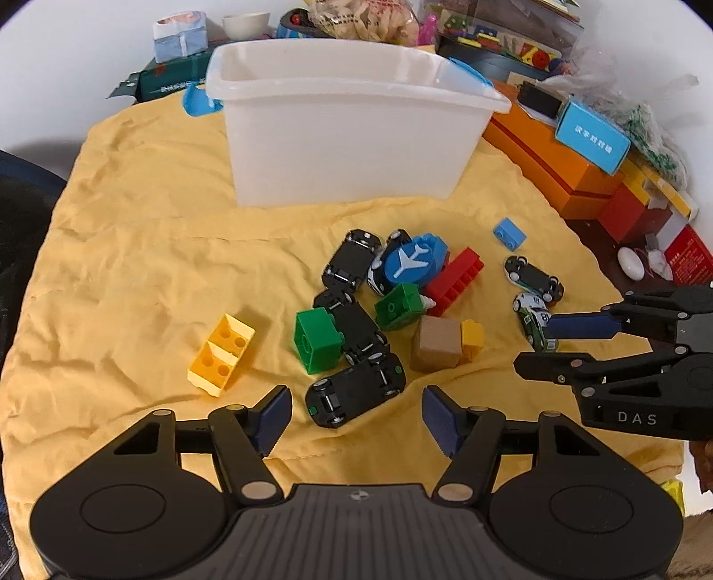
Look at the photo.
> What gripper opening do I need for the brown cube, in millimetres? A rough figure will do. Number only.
33
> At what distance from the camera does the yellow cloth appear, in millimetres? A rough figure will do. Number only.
247
